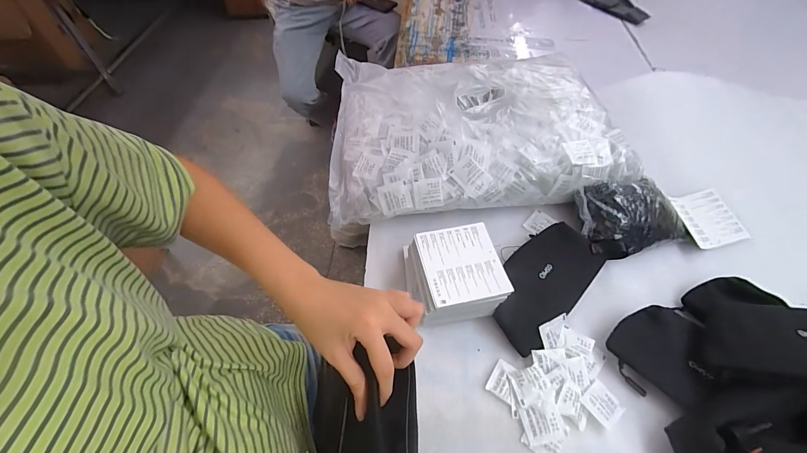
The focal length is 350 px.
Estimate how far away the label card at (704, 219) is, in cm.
53.2
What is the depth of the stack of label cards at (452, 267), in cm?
43.0
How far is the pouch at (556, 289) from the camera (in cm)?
44.9
